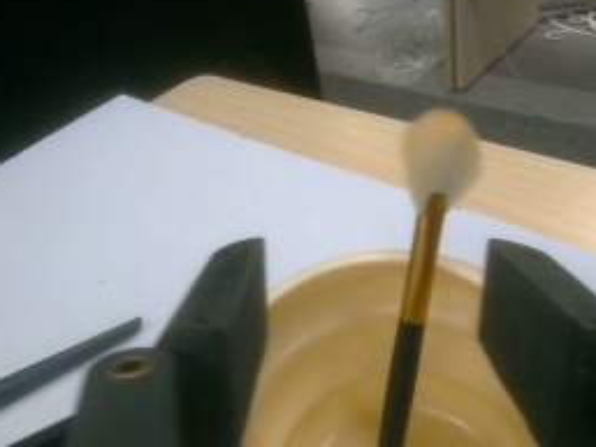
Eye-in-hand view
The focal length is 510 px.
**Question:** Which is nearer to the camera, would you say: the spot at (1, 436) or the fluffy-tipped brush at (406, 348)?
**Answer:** The fluffy-tipped brush at (406, 348)

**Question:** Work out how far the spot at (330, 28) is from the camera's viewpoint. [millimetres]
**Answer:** 2303 millimetres

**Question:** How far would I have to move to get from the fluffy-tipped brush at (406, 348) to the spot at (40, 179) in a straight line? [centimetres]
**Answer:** 40.0 centimetres

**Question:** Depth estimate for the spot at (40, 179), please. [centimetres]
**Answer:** 44.2 centimetres

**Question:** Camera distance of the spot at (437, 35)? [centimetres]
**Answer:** 201.3 centimetres

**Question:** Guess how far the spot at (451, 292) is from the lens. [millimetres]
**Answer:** 144 millimetres

